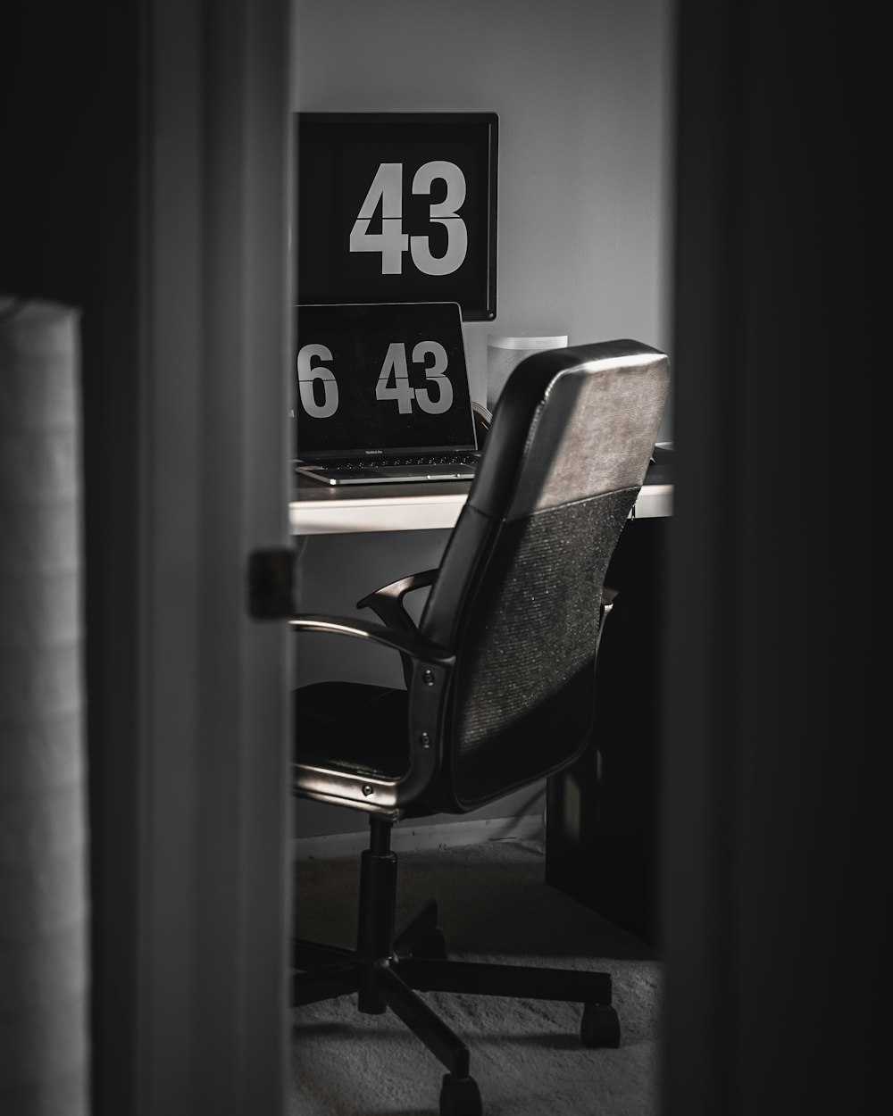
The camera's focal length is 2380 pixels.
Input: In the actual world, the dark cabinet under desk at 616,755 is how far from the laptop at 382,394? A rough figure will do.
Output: 67 centimetres
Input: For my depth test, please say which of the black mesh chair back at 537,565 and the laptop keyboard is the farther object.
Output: the laptop keyboard
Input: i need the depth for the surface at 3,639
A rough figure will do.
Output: 224 centimetres
